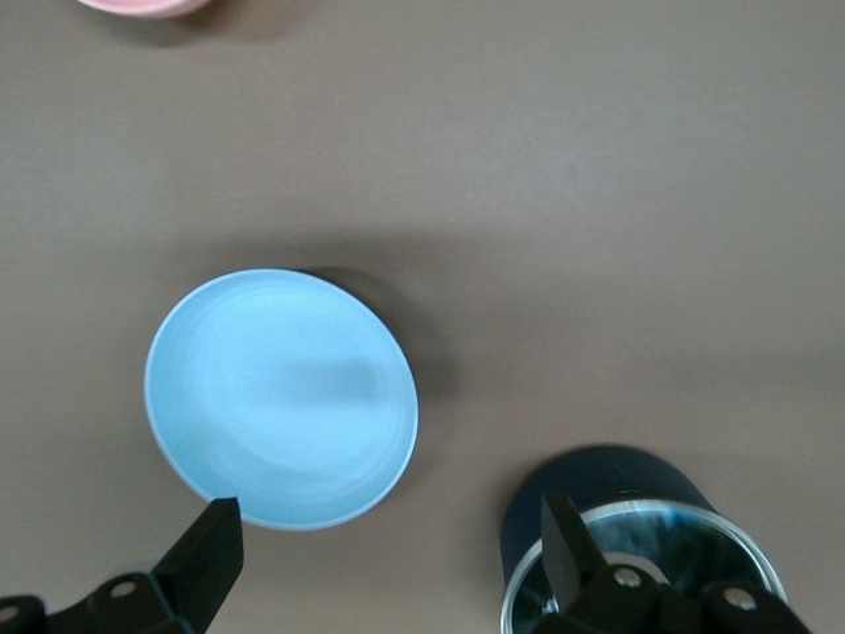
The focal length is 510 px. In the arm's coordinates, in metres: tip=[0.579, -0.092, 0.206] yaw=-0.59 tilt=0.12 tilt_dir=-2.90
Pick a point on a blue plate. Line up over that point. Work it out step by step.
Blue plate: at (280, 399)
Where the gripper would land: (431, 342)
Error right in the picture ≈ -0.113 m
Error up in the picture ≈ -0.045 m
Picture right, in the arm's axes = (cos(yaw), sin(yaw)) = (cos(-0.59), sin(-0.59)) = (0.831, -0.556)
Picture up, in the arm's axes = (-sin(yaw), cos(yaw)) = (0.556, 0.831)
Move = error right × picture right + error up × picture up = -0.113 × (0.831, -0.556) + (-0.045) × (0.556, 0.831) = (-0.119, 0.025) m
Target = tip + move = (0.579, -0.092) + (-0.119, 0.025) = (0.460, -0.067) m
Distance to move = √((-0.119)² + 0.025²) = 0.122 m
Lined up already (within 0.02 m)? 0.122 ≥ 0.02, so no
